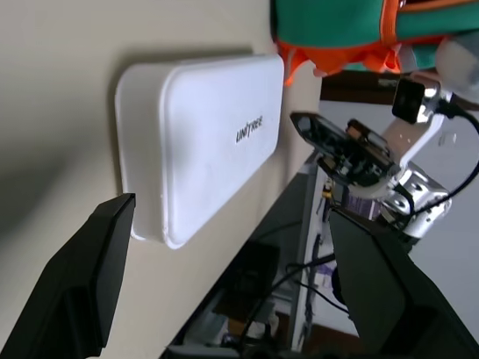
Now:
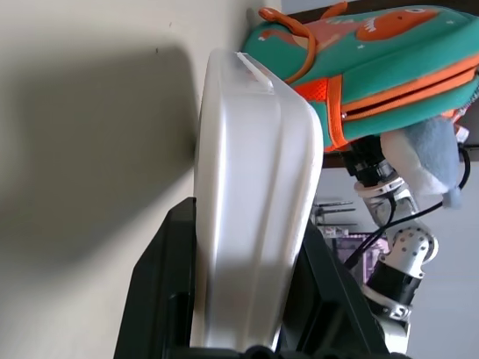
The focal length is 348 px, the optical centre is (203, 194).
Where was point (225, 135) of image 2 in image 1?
moved
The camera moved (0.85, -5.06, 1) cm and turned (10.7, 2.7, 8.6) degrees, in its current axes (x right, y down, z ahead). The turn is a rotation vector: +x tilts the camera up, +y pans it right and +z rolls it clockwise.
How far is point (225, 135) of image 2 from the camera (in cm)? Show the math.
In image 1: it moved, so can't triangulate
Depth ≈ 7.9 cm
